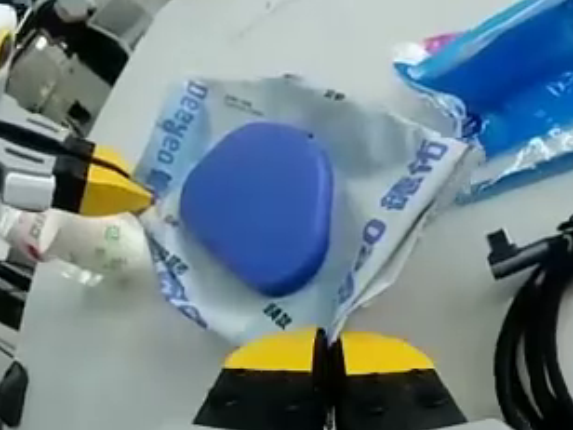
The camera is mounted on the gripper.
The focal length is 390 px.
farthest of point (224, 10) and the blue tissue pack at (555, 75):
point (224, 10)
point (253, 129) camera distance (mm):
198
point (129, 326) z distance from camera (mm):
305
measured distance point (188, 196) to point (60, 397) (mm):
312
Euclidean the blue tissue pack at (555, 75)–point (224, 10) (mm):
548
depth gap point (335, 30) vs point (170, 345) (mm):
53
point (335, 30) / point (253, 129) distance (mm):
173
